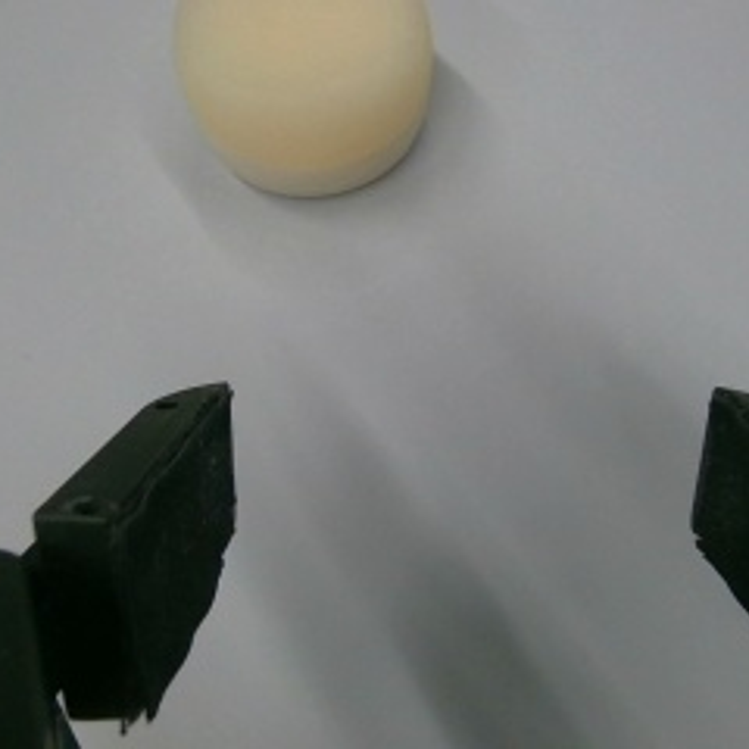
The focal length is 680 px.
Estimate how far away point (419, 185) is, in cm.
18.5
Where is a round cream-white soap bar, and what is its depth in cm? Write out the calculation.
Location: (304, 70)
Endpoints: (188, 98), (425, 98)
Size in pixels = 425 - 188 = 237 px
True size ≈ 5.8 cm
Depth = focal length · true size / size in pixels = 680 · 5.8 / 237 = 16.6 cm
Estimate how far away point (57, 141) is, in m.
0.195
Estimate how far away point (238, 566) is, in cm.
14.8
